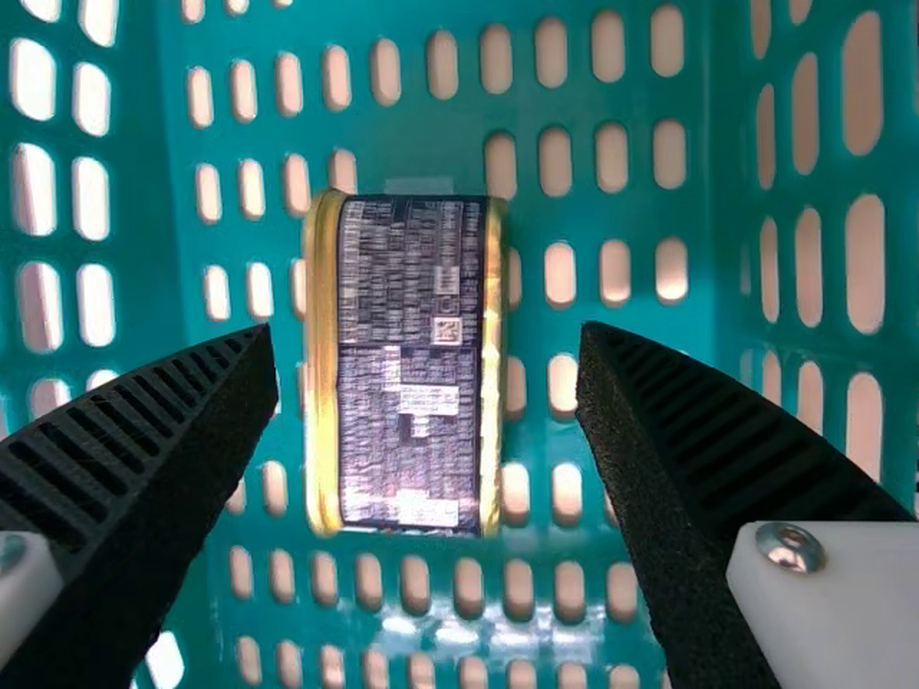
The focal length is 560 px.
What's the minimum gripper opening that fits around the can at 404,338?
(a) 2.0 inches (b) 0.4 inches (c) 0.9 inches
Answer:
a
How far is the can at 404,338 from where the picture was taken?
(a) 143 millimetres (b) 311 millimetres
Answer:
a
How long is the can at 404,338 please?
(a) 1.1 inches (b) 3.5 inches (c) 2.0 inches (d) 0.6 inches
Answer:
b
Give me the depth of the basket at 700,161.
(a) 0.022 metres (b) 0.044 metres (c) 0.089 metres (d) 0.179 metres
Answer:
d
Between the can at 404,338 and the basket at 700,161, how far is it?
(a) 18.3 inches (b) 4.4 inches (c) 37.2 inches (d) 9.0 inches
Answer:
b
